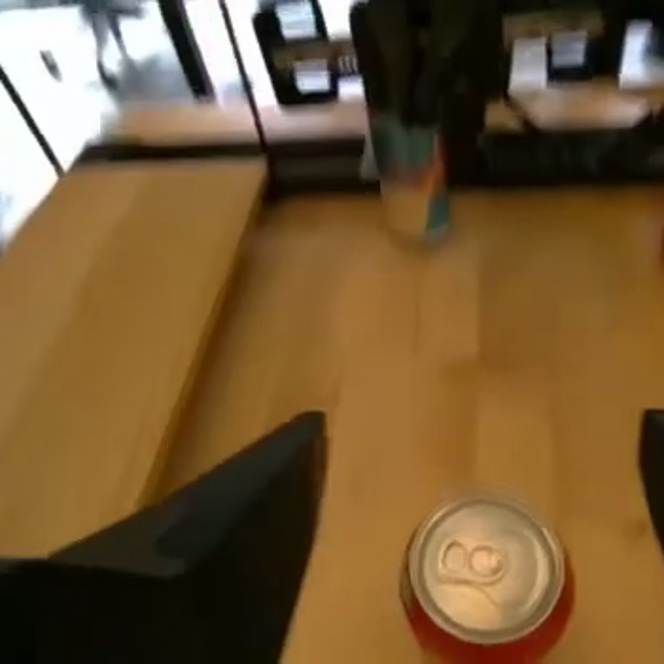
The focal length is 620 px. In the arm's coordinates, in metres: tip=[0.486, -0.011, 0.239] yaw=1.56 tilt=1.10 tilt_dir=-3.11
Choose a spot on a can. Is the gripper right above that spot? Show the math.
Can: at (489, 577)
Spot straight below the gripper: (479, 643)
Error right in the picture ≈ 0.004 m
Error up in the picture ≈ 0.021 m
Picture right, in the arm's axes = (cos(yaw), sin(yaw)) = (cos(1.56), sin(1.56)) = (0.011, 1.000)
Picture up, in the arm's axes = (-sin(yaw), cos(yaw)) = (-1.000, 0.011)
Move = error right * picture right + error up * picture up = 0.004 * (0.011, 1.000) + 0.021 * (-1.000, 0.011) = (-0.021, 0.004) m
Goal = tip + move = (0.486, -0.011) + (-0.021, 0.004) = (0.465, -0.007) m
Distance to move = sqrt((-0.021)^2 + 0.004^2) = 0.021 m
Lined up (within 0.02 m)? 0.021 >= 0.02, so no
